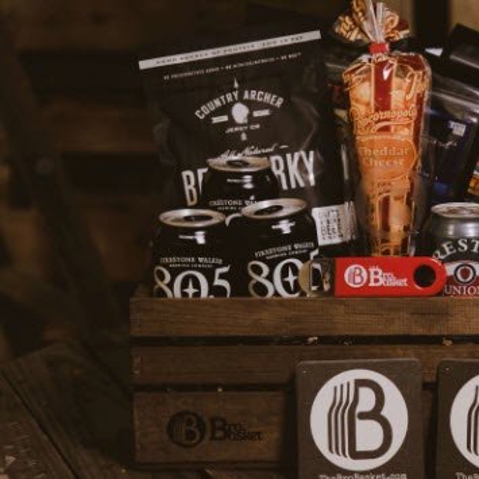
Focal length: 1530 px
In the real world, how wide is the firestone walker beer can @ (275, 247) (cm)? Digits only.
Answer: 8
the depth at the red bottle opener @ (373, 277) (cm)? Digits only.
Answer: 132
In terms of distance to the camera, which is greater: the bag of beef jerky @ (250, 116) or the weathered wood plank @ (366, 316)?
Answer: bag of beef jerky
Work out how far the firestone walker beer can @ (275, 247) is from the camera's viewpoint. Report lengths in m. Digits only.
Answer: 1.33
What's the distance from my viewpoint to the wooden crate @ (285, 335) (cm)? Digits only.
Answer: 132
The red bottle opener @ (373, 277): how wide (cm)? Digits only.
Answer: 3
